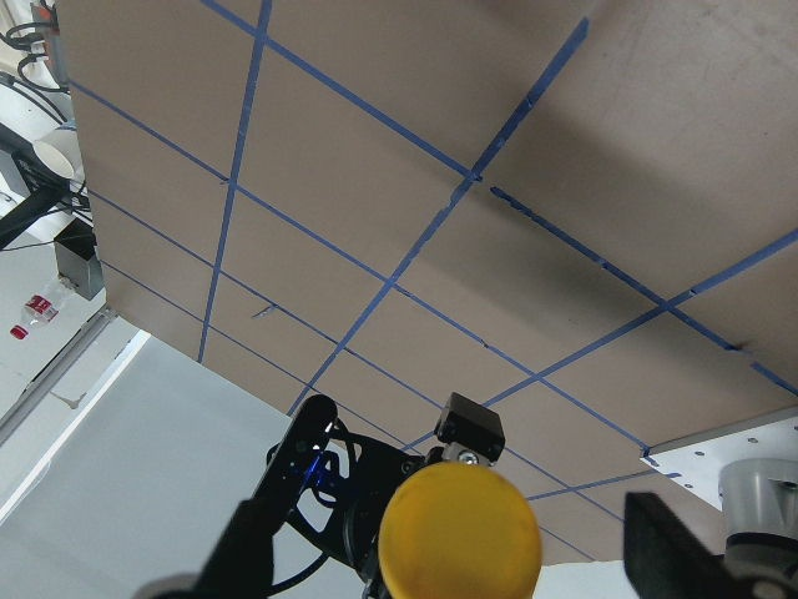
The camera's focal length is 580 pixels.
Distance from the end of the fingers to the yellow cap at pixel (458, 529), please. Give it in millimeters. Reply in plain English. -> Straight-line range from the fingertips to the yellow cap at pixel (458, 529): 31 mm.
